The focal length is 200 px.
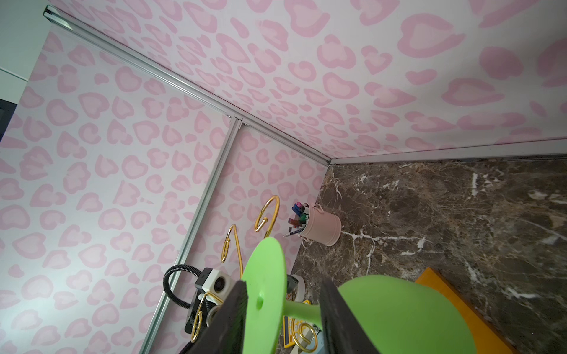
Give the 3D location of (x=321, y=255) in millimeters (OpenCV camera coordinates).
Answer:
(126, 229, 629)

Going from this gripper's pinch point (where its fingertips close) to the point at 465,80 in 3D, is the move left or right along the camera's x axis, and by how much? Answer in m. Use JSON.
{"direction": "right", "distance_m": 0.242}

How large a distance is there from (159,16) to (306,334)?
77.1 centimetres

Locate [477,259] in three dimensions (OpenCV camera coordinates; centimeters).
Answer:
(29.4, 11.5, 29.8)

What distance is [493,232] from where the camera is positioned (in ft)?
0.960

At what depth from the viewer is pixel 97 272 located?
0.626m

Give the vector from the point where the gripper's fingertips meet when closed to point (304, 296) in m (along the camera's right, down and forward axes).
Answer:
(0.074, 0.302, 0.535)

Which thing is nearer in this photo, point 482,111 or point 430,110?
point 482,111

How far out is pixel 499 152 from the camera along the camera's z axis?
32.5cm

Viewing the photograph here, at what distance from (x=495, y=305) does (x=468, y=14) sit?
0.336 meters

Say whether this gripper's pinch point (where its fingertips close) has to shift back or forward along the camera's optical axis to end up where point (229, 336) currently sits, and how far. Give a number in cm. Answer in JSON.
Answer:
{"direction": "back", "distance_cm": 2.8}

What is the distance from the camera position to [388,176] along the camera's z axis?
19.86 inches

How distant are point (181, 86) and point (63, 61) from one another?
0.315 metres

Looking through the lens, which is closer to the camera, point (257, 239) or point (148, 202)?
point (148, 202)

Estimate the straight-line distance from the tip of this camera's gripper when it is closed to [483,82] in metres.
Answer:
0.342

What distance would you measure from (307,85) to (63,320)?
949 millimetres

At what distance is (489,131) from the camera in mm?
323

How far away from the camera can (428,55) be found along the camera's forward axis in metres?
0.250

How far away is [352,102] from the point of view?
1.343 feet

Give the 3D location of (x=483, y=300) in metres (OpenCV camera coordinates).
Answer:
(0.283, 0.160, 0.276)

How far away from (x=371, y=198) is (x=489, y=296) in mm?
280

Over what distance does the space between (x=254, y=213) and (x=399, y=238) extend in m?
0.503

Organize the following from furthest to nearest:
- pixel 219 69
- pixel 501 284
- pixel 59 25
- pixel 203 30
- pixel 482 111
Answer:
pixel 59 25 → pixel 219 69 → pixel 203 30 → pixel 482 111 → pixel 501 284

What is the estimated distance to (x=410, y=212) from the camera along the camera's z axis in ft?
1.370

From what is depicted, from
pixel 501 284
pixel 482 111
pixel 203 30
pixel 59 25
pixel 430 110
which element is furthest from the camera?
pixel 59 25

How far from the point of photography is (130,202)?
0.644 m

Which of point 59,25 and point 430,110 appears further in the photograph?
point 59,25
